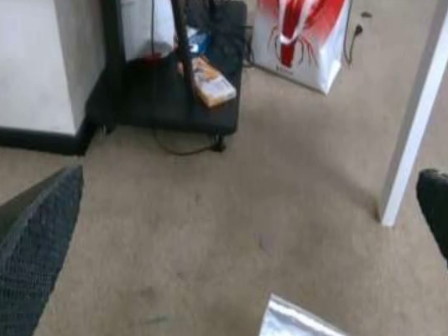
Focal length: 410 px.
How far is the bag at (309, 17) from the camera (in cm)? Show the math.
Actual size ≈ 29.2 cm
Opposite edges: (256, 12), (347, 22)
Size in the image = √((347 - 256)² + (22 - 12)²) = 92 px
Depth = focal length · actual size / size in the image = 410 · 29.2 / 92 = 130.1 cm
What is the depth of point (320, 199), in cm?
102.0
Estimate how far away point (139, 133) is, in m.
1.164
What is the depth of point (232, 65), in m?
1.270
